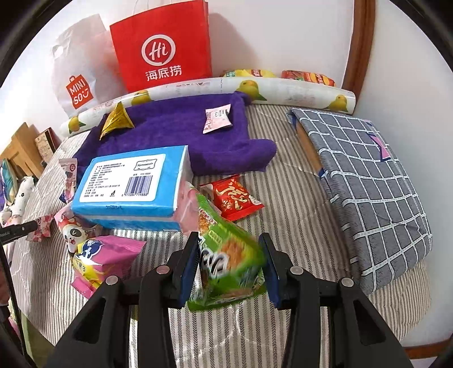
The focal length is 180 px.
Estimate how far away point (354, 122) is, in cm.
29.1
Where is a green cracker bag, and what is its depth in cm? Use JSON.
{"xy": [232, 257], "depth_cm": 9.7}
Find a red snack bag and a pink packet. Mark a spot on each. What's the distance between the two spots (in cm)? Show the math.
Red snack bag: at (230, 197), depth ~ 19.9 cm
Pink packet: at (216, 117), depth ~ 30.0 cm
Gap in the image plane ~ 14.7 cm
Depth gap = 30.0 - 19.9 = 10.1 cm
Total distance = sqrt(gap in the image plane**2 + depth gap**2) = sqrt(14.7**2 + 10.1**2) = 17.8 cm
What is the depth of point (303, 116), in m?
0.276
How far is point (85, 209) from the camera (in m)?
0.154
